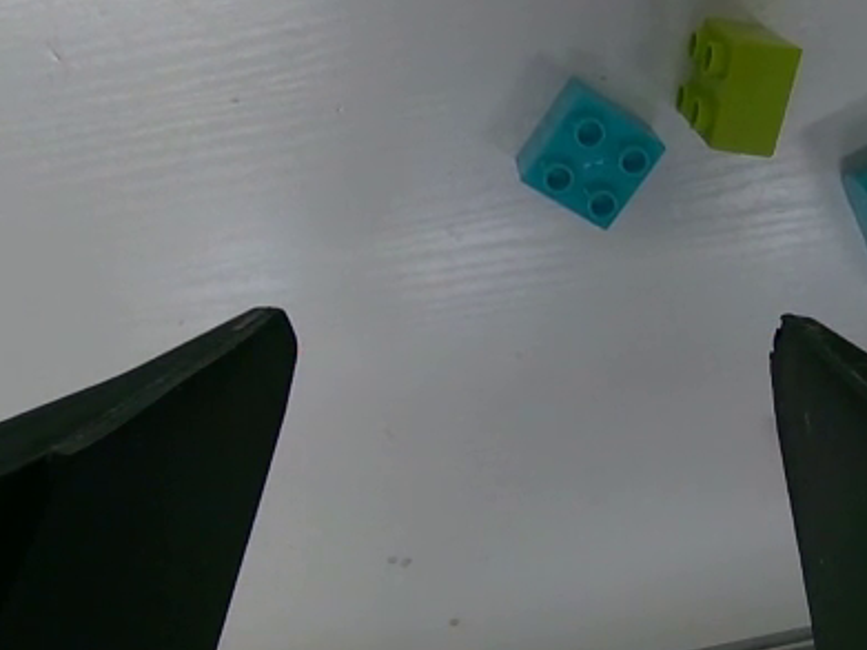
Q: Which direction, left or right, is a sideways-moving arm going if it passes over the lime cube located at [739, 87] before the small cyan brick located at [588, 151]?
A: left
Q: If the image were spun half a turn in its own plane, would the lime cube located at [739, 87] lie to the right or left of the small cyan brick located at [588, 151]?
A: left
